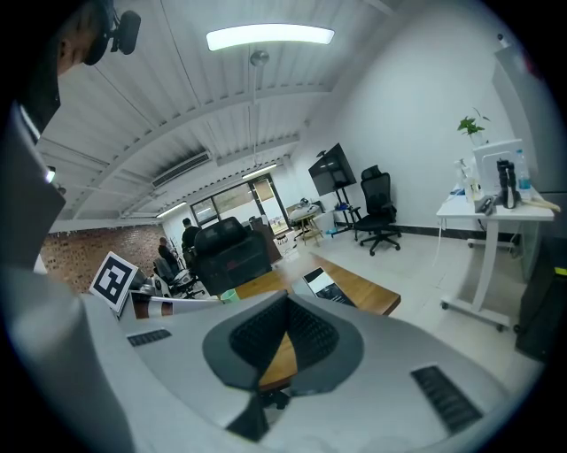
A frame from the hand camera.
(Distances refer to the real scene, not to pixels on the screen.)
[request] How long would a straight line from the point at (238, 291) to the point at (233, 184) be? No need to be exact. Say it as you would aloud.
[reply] four hundred twenty-six centimetres
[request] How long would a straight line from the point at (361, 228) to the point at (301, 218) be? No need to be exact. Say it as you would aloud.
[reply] one hundred twenty-six centimetres
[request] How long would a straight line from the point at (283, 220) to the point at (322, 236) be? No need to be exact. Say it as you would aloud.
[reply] one hundred eighty-three centimetres
